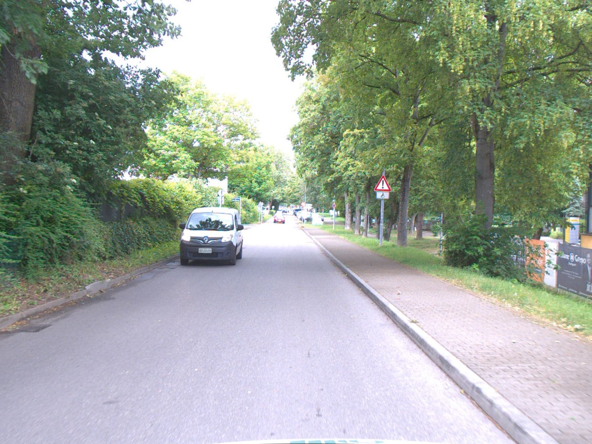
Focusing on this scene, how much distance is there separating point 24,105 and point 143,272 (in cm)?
545

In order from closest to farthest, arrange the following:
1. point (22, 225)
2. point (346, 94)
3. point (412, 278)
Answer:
point (22, 225), point (412, 278), point (346, 94)

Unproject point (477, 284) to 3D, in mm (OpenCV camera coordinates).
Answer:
(3865, 1261, 12653)

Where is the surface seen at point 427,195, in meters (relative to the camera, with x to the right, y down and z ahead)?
(7.58, -1.43, 34.32)

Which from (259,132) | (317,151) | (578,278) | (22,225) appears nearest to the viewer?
(22,225)

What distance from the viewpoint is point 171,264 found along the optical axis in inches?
751

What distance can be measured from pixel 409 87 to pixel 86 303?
14626 millimetres

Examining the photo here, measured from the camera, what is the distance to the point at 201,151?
185 ft

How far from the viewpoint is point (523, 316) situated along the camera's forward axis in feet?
28.4

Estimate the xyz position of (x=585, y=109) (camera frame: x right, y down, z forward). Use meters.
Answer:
(6.84, -2.54, 14.00)

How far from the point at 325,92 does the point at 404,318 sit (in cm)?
3521

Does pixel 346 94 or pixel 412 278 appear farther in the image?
pixel 346 94

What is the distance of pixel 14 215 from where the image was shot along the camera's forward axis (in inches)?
430

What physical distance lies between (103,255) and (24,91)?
4.86 metres

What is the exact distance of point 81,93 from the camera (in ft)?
40.4

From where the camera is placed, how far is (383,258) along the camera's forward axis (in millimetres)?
21156

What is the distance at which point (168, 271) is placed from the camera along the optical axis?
16.9 m

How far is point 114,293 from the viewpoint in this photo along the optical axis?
477 inches

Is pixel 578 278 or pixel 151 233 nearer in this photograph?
pixel 151 233

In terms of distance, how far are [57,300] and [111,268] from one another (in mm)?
4854

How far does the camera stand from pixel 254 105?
188ft

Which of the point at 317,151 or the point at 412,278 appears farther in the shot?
the point at 317,151

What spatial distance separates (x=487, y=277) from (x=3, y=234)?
10527mm
